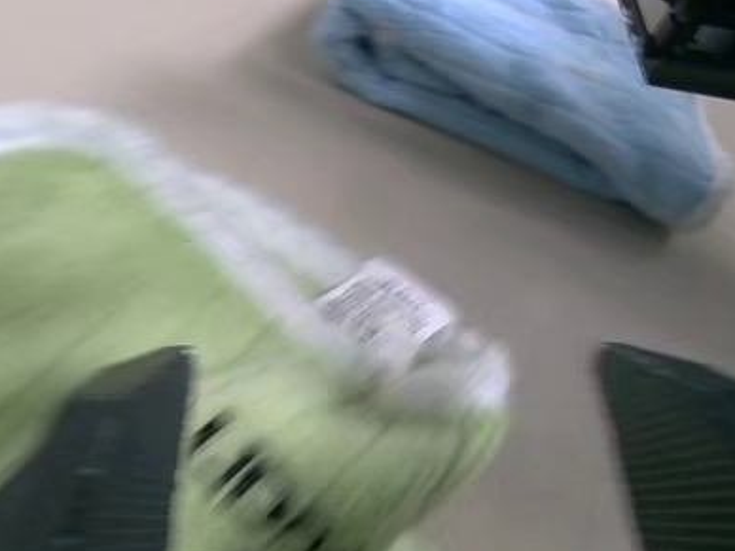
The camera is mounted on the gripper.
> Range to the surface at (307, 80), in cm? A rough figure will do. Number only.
29
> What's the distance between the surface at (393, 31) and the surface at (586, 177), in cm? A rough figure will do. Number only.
9
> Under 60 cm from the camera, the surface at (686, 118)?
Yes.
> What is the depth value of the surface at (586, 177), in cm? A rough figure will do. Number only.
30
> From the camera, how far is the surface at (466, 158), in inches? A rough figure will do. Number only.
11
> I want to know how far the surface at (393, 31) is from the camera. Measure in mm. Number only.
289
